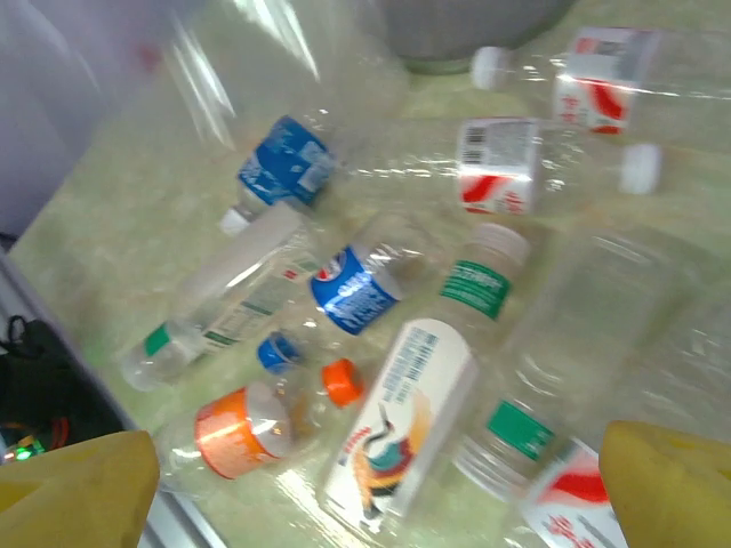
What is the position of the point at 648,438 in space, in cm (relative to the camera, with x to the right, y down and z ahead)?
(5.0, 3.0, 7.9)

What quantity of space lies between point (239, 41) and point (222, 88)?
2.84 inches

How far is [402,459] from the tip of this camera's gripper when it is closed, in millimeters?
166

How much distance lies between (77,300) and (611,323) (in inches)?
20.42

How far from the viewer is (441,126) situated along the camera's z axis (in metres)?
0.315

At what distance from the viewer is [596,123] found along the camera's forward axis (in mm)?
309

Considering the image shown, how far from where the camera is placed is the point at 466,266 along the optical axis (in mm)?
286

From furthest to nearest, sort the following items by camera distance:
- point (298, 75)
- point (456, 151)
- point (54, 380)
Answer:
point (298, 75) → point (54, 380) → point (456, 151)

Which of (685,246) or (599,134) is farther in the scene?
(599,134)

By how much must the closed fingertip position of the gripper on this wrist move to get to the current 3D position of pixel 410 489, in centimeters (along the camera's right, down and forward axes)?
(2.1, 8.2, 15.2)

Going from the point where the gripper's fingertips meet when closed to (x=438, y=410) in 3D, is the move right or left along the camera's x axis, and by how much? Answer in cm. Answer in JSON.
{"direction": "right", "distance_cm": 3.7}

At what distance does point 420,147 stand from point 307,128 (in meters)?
0.112

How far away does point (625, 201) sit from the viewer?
311 millimetres

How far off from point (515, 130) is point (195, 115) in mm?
393

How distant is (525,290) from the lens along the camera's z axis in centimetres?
31.5

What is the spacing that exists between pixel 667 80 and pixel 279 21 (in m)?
0.431

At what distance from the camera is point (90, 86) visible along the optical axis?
613 millimetres

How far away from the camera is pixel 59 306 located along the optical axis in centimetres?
49.3

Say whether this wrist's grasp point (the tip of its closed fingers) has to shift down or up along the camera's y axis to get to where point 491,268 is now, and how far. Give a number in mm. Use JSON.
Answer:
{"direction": "up", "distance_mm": 40}

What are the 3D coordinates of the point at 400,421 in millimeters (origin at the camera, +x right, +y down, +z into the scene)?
(18, 83, 251)

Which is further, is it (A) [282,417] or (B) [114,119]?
(B) [114,119]

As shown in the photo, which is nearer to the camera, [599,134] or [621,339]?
[621,339]

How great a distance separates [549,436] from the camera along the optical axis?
0.245 meters

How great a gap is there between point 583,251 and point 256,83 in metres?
0.395

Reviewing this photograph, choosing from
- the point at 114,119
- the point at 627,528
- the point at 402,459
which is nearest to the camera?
the point at 627,528

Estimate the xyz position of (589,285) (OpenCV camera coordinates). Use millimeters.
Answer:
(146, 7, 293)

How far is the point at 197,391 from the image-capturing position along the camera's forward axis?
387mm
